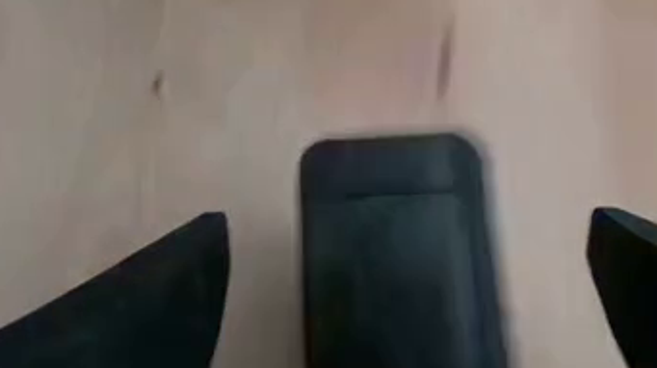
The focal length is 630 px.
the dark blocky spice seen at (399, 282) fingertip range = 20 mm
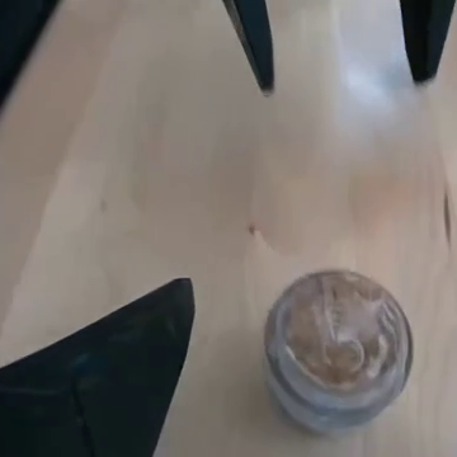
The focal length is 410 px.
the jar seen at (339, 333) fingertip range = 9 mm
